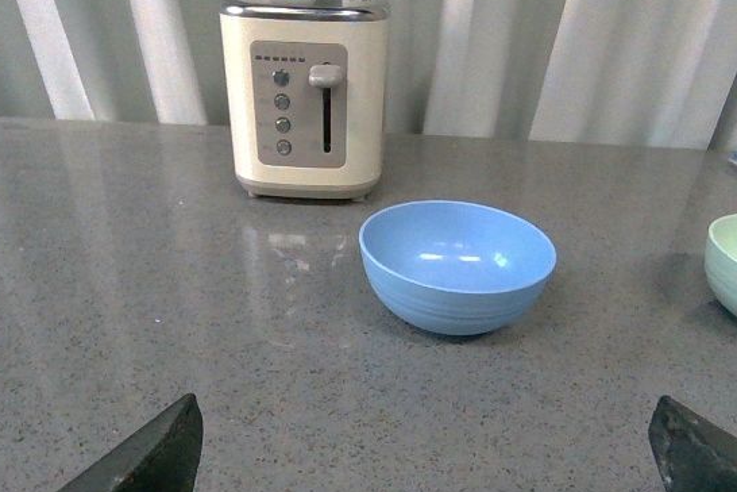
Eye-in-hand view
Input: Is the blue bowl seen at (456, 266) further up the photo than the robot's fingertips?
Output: yes
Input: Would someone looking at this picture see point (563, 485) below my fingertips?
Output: yes
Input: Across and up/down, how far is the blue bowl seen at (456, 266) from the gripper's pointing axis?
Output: 6.2 cm to the right, then 12.6 cm down
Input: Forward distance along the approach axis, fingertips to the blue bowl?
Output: 31.7 cm
